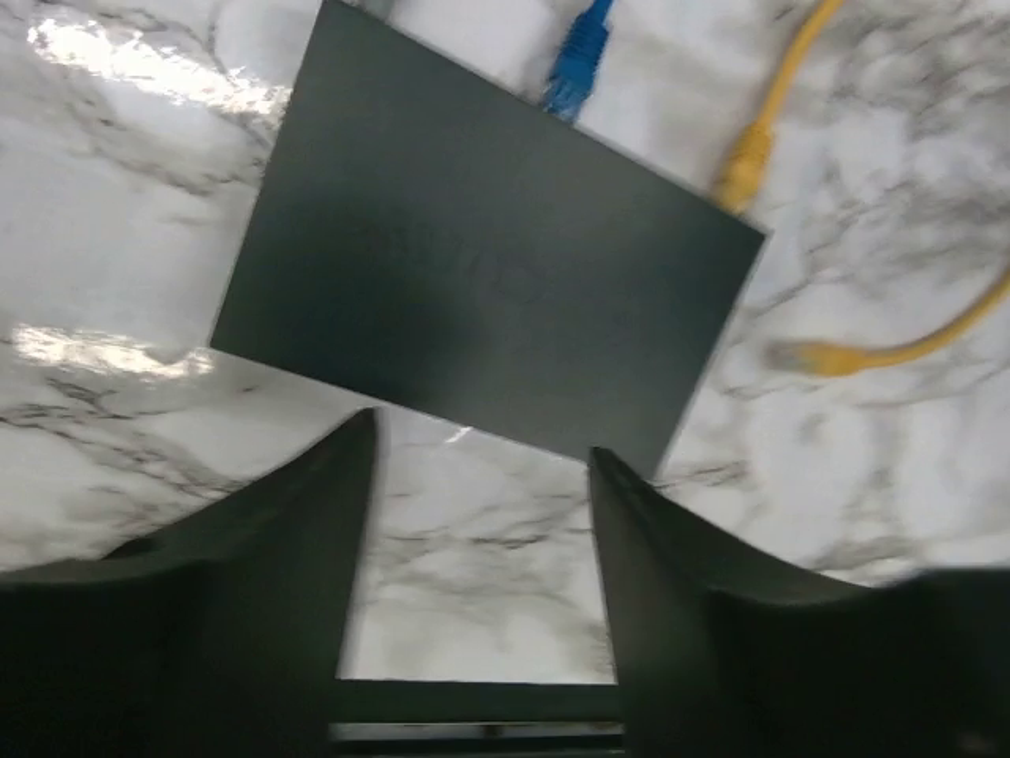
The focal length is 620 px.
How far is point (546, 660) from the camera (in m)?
0.272
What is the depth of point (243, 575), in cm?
7.8
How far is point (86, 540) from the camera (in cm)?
20.0
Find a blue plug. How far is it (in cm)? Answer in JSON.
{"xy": [573, 75], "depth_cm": 18.8}
